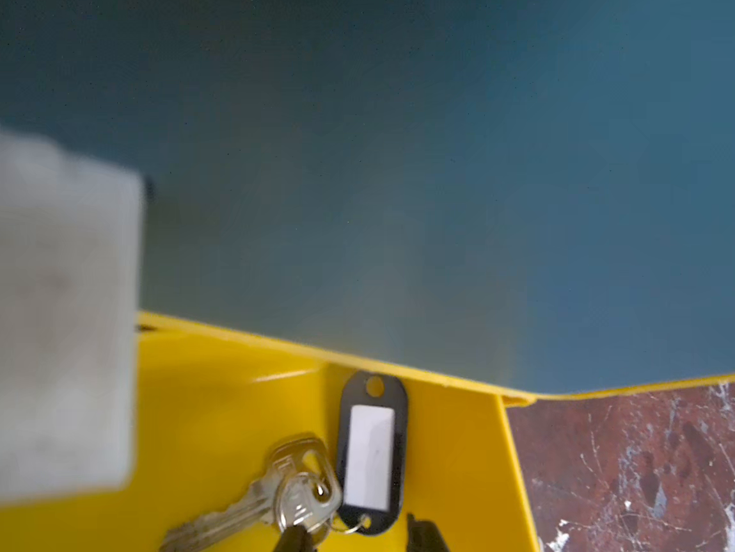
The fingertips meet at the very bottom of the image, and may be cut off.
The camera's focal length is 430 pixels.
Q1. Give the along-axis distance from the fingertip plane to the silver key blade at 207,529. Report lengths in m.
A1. 0.020

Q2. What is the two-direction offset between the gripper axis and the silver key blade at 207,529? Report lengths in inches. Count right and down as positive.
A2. [-1.7, 0.9]

